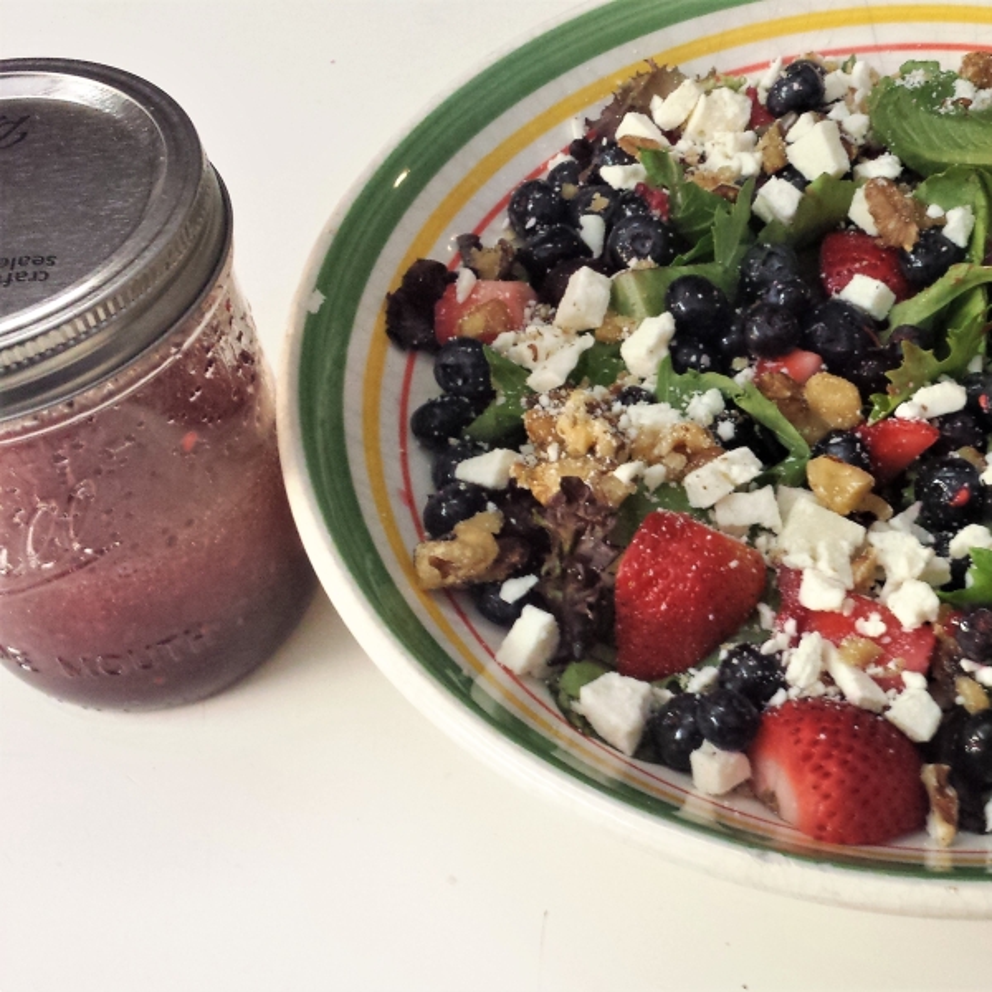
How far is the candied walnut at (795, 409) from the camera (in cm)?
39.5
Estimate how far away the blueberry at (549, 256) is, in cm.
43.1
